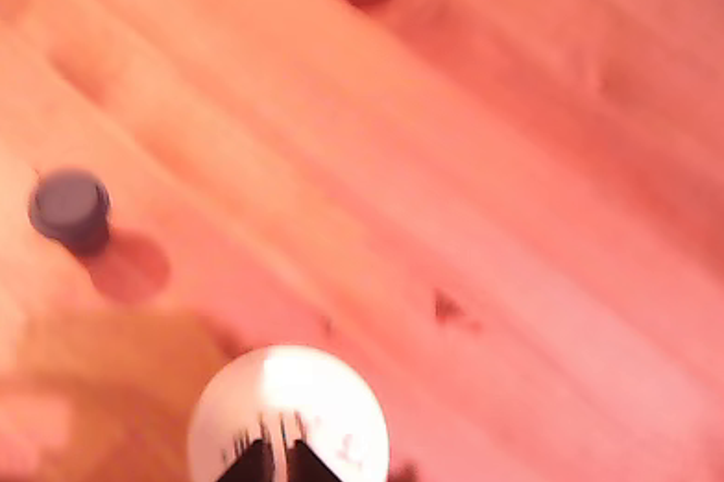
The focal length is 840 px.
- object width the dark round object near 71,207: 0.035 m
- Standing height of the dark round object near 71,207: 0.050 m
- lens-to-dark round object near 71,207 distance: 0.371 m
